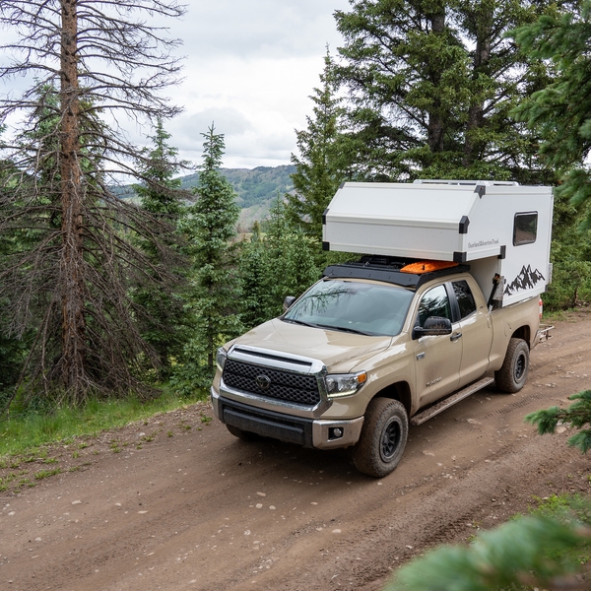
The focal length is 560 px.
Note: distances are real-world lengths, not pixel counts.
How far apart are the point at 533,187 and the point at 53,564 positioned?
8.46m

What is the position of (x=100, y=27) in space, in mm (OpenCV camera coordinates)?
(-4241, -5851, 12211)

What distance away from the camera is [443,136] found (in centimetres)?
1680

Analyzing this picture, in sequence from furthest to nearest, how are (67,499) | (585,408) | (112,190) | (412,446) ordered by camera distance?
1. (112,190)
2. (412,446)
3. (67,499)
4. (585,408)

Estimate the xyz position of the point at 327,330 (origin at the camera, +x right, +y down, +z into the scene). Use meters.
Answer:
(0.41, 0.45, 7.13)

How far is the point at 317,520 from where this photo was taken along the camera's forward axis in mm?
5664

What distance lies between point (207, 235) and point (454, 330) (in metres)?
7.90

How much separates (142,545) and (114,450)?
2495 millimetres

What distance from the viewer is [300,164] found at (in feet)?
91.5

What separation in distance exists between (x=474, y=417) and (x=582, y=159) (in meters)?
4.97

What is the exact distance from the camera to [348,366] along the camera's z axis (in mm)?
6141

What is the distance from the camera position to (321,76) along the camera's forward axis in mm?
27828

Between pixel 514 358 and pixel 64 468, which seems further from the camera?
pixel 514 358

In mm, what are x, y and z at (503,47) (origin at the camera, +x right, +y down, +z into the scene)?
(5968, -7097, 16047)

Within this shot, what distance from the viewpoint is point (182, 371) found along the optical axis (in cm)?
1389

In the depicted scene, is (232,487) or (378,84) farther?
(378,84)

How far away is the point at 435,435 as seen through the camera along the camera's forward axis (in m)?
7.79

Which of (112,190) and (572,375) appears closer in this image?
(572,375)

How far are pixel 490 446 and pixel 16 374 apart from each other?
46.6 feet

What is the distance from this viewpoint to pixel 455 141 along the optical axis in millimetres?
16969

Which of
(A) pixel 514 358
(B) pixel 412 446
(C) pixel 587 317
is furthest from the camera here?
(C) pixel 587 317

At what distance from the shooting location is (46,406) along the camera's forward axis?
1254 centimetres

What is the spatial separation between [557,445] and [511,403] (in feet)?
5.54
